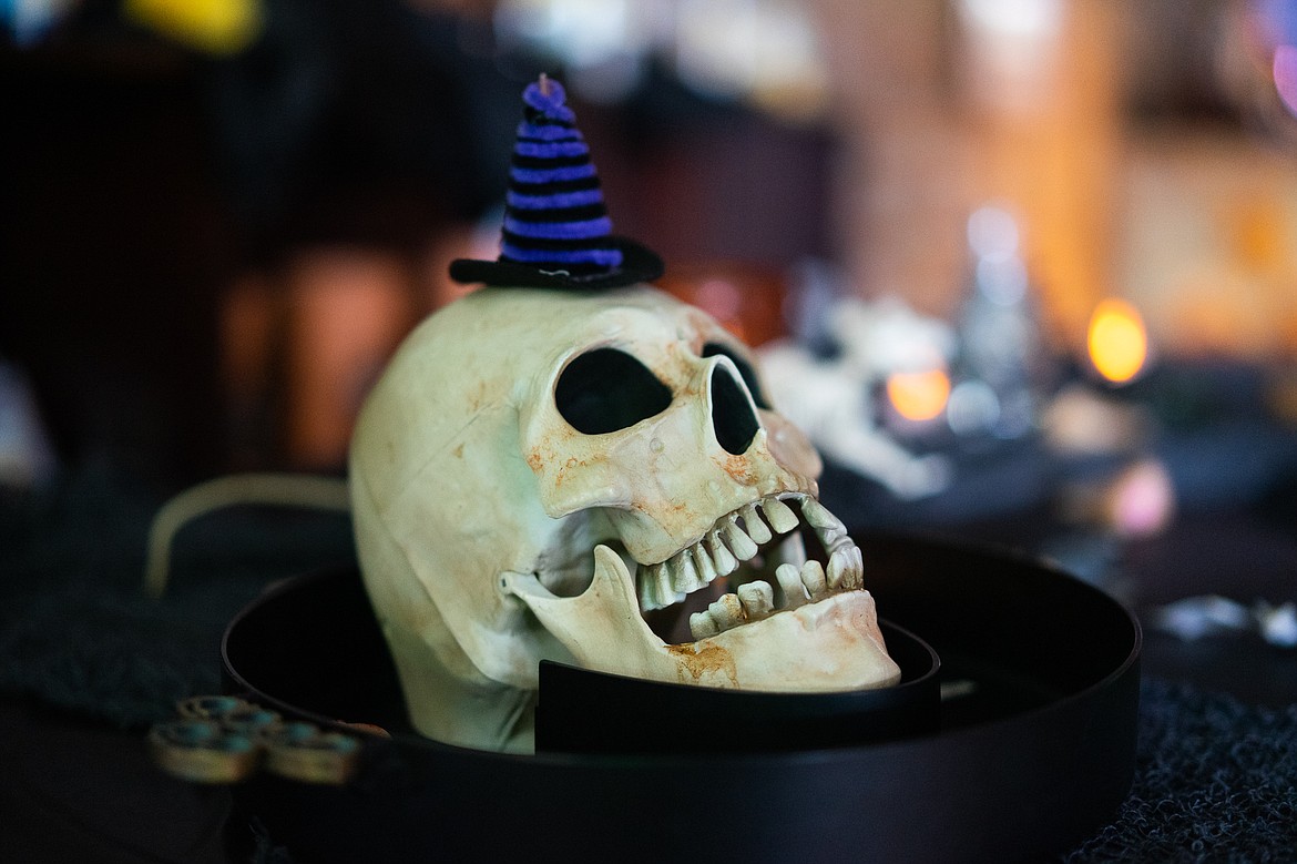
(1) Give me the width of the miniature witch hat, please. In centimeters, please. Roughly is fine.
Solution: 7 centimetres
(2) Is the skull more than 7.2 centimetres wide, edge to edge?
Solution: yep
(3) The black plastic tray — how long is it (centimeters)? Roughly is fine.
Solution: 26 centimetres
